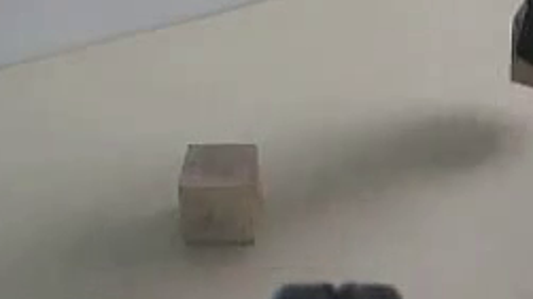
Question: Looking at the tiny cube seen at (219, 179), how wide is it?
[A] 4.4 cm
[B] 8.5 cm
Answer: [A]

Question: Could you estimate how far the tiny cube seen at (219, 179) is from the camera?
[A] 55.6 cm
[B] 110.0 cm
Answer: [A]

